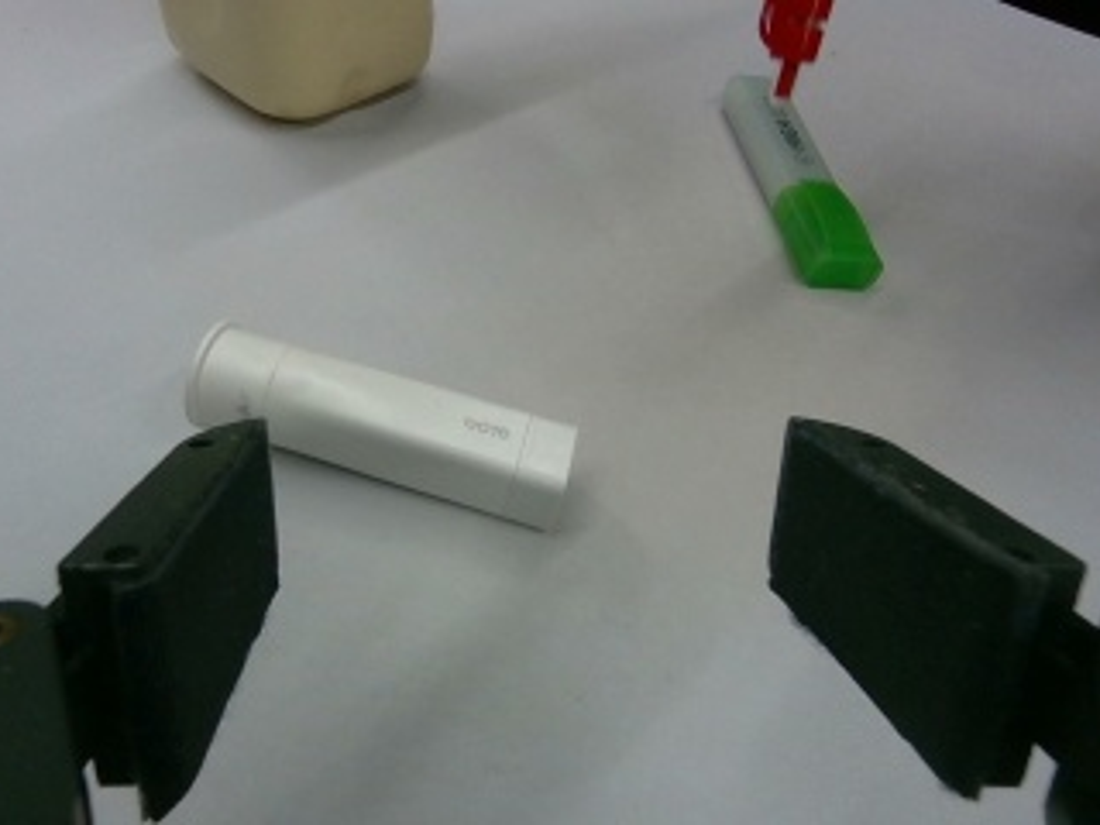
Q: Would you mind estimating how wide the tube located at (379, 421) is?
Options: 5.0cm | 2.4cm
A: 2.4cm
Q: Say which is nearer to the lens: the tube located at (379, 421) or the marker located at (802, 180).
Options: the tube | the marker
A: the tube
